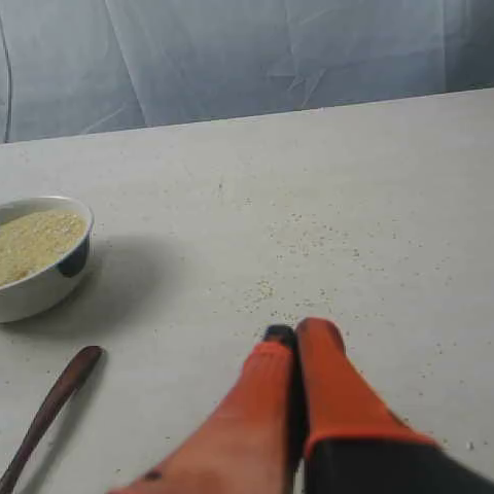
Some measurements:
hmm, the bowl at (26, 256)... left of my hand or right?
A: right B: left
B: left
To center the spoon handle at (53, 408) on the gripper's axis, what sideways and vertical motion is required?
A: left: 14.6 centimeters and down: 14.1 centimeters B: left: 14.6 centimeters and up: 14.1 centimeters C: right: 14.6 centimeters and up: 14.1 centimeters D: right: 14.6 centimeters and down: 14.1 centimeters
A: left: 14.6 centimeters and down: 14.1 centimeters
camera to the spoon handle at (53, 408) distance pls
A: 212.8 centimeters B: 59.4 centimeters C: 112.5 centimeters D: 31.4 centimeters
D: 31.4 centimeters
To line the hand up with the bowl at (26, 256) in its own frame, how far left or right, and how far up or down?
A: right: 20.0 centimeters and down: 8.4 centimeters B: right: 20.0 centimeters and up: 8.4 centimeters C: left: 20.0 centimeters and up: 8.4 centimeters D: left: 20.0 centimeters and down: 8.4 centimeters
D: left: 20.0 centimeters and down: 8.4 centimeters
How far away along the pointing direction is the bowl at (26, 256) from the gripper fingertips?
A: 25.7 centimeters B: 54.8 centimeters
A: 25.7 centimeters
